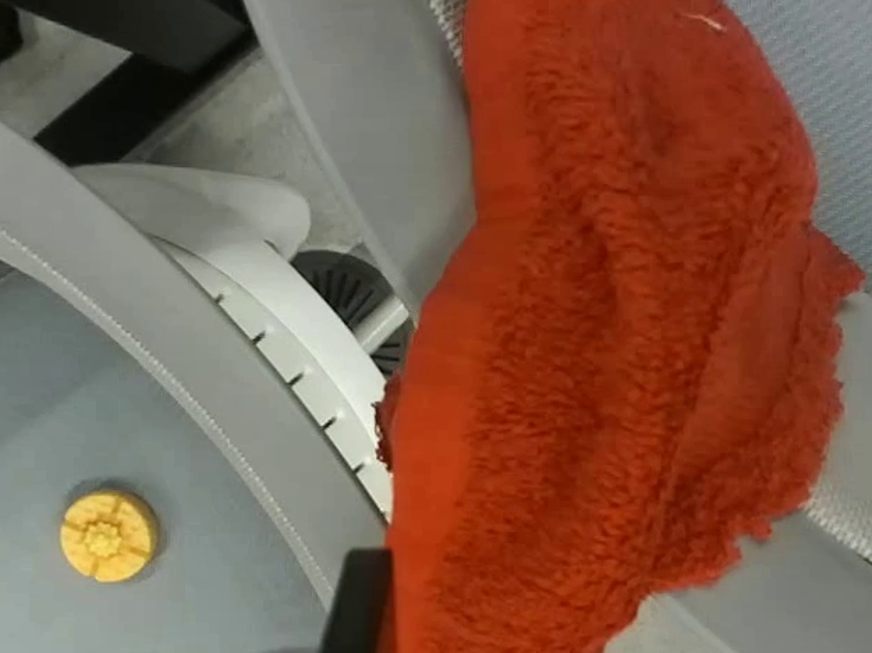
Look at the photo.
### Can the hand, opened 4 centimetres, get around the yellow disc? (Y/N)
N

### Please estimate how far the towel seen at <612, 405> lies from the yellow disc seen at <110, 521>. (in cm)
65.9 centimetres

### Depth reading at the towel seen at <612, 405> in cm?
20.6 centimetres

